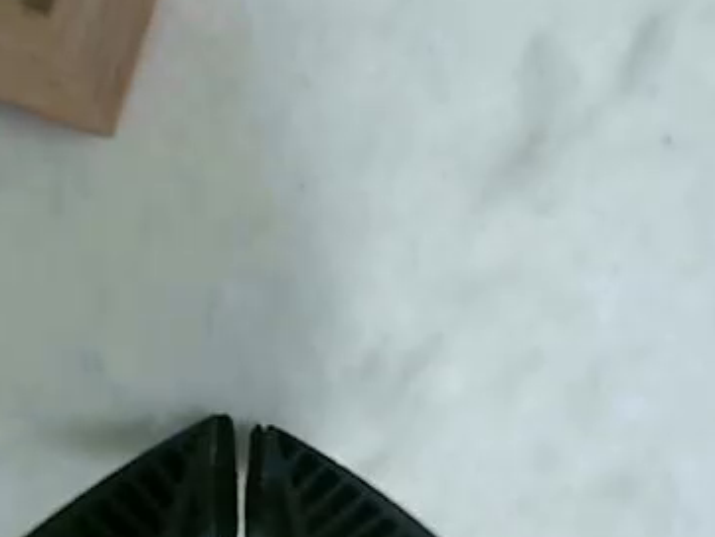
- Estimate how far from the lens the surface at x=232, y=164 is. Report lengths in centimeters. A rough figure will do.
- 11 centimeters.
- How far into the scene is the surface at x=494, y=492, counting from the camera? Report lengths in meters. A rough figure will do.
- 0.13 meters.
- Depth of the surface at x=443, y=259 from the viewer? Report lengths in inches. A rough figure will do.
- 5 inches.
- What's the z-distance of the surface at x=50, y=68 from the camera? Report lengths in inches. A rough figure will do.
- 4 inches.
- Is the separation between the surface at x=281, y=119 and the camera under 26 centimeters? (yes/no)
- Yes.
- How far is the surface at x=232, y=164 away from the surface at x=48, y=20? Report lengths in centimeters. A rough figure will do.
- 3 centimeters.
